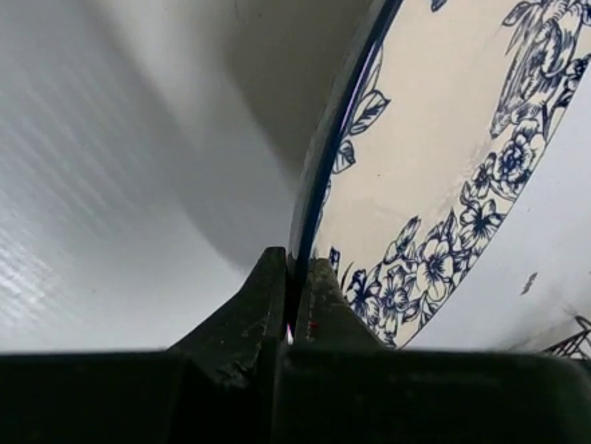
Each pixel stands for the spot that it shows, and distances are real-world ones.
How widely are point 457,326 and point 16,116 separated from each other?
363 mm

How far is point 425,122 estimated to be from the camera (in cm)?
18.4

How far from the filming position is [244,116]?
0.164 m

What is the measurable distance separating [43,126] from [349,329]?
3.72 inches

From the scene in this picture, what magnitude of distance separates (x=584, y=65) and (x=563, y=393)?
0.260 metres

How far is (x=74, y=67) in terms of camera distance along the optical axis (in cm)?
12.7

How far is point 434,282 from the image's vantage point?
0.249 metres

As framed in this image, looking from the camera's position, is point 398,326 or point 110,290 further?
point 398,326

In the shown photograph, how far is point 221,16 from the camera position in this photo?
0.142 metres

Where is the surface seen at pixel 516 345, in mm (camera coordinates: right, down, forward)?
(236, 131, 552)

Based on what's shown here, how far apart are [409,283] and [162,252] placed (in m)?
0.108

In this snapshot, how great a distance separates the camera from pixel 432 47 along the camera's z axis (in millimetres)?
161

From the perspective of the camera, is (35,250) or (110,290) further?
(110,290)

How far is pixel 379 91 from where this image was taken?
0.496 ft

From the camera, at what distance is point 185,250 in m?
0.188

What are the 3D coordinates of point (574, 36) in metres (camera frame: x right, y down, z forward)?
(0.123, -0.082, 0.223)

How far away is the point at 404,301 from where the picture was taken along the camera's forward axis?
0.231 meters

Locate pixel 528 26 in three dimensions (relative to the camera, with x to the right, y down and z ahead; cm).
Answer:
(9.0, -7.6, 19.7)

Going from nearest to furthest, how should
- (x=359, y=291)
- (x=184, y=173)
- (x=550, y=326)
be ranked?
(x=184, y=173) < (x=359, y=291) < (x=550, y=326)

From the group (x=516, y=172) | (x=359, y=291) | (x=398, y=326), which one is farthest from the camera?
(x=516, y=172)

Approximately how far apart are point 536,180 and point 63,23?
29.5 cm

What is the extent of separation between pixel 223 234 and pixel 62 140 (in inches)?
2.73

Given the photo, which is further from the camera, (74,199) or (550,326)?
(550,326)
